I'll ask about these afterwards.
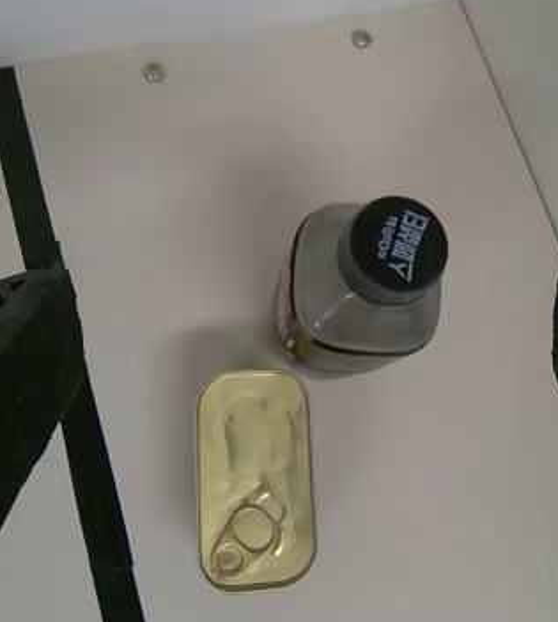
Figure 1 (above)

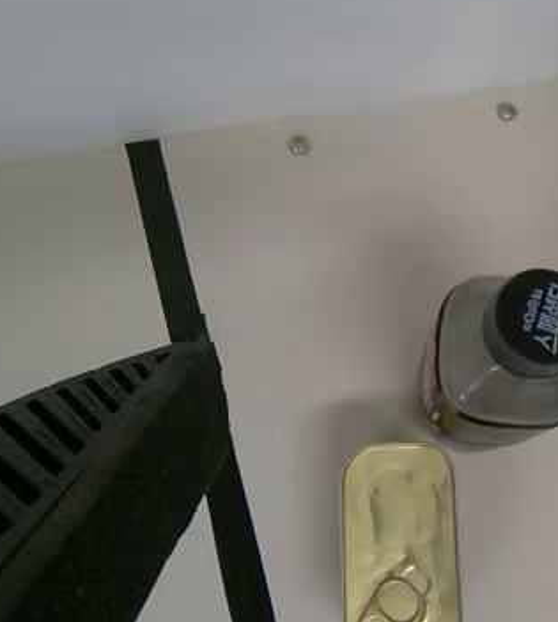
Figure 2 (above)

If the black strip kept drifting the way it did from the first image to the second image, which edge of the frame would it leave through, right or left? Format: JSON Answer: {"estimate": "right"}
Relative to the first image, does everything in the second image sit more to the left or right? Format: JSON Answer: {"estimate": "right"}
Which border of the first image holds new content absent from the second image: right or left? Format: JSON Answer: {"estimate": "right"}
